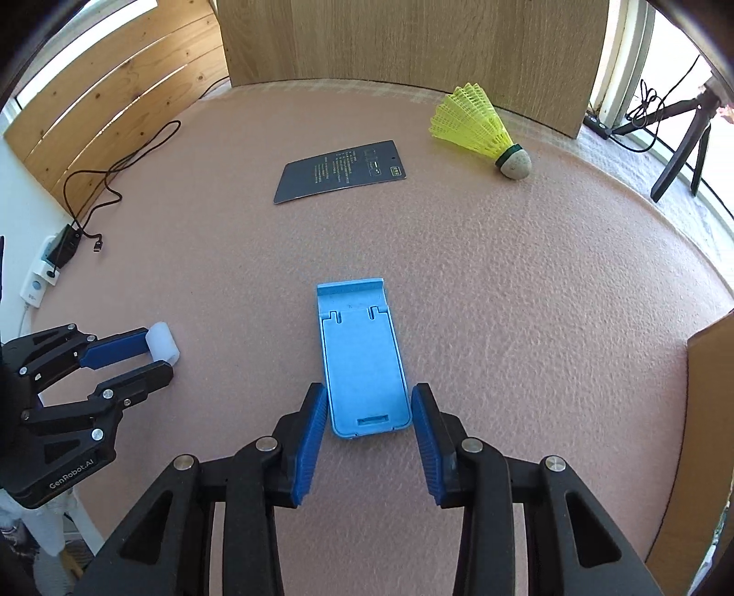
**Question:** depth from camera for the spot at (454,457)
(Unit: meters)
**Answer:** 0.072m

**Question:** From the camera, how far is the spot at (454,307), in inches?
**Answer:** 5.8in

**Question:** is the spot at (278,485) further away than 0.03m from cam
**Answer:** yes

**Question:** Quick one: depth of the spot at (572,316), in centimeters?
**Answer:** 13.7cm

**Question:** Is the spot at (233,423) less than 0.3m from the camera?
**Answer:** yes

